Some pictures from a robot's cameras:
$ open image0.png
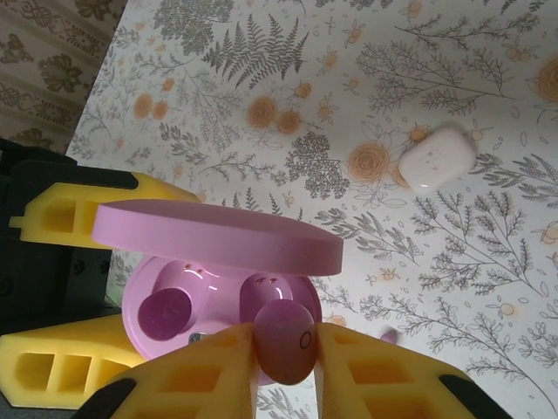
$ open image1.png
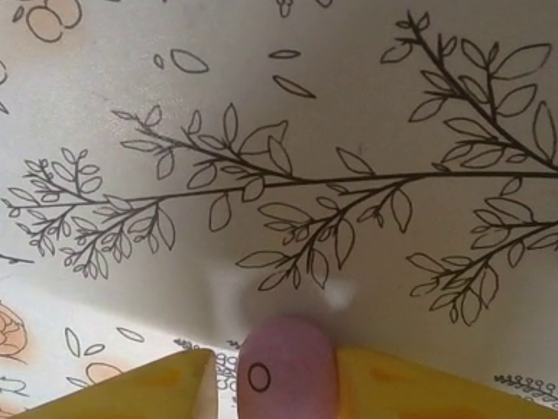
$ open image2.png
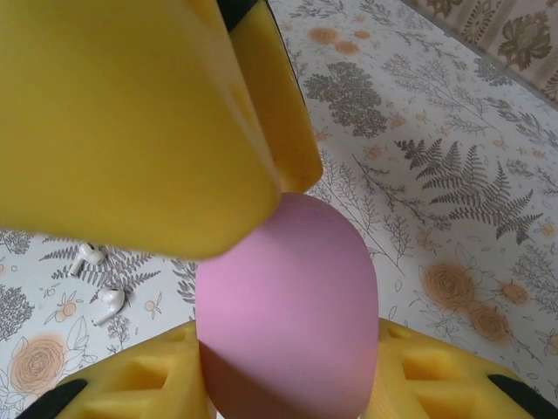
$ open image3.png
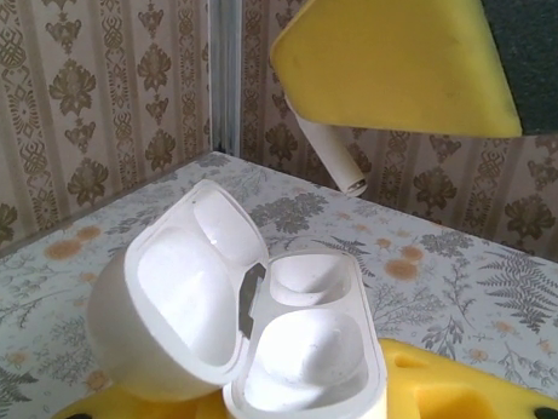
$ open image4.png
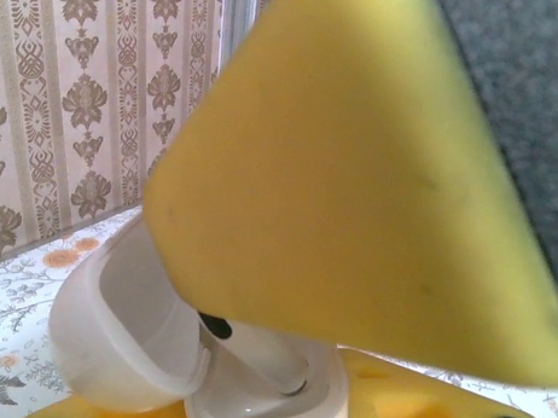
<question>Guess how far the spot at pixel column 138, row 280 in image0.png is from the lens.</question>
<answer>Estimated at 100 mm.</answer>
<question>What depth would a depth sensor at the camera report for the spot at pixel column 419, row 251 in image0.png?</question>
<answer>I'd estimate 308 mm.</answer>
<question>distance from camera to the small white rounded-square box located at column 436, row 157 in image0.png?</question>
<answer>The small white rounded-square box located at column 436, row 157 in image0.png sits about 292 mm away.</answer>
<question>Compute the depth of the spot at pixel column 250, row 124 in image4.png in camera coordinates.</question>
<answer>The depth is 37 mm.</answer>
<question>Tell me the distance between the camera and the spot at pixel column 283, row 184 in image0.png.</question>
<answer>Around 382 mm.</answer>
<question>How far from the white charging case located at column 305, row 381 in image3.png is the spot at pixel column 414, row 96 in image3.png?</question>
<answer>Around 43 mm, point to point.</answer>
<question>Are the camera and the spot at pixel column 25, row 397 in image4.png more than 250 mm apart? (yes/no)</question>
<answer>yes</answer>
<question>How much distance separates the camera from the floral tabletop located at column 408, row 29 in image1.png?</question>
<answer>Close to 65 mm.</answer>
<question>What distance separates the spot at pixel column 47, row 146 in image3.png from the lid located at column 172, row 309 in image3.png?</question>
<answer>About 626 mm.</answer>
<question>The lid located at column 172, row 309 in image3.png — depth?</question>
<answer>Roughly 59 mm from the viewpoint.</answer>
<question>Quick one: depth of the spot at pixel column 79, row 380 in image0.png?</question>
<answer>It's roughly 104 mm from the lens.</answer>
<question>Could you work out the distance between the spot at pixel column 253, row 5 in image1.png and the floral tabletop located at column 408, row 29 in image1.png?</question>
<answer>My estimate is 19 mm.</answer>
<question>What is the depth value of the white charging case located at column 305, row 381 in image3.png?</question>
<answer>Somewhere near 63 mm.</answer>
